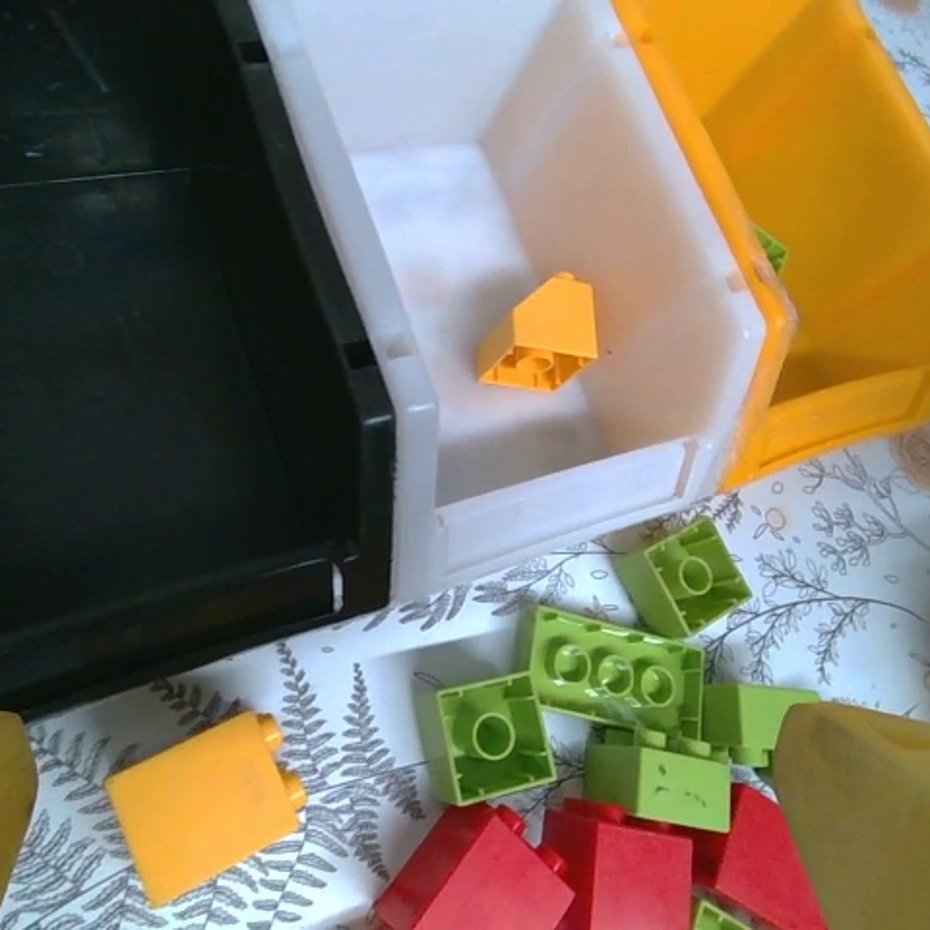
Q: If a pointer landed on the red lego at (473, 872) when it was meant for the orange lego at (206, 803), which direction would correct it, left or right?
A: left
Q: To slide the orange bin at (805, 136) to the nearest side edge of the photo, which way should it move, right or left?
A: right
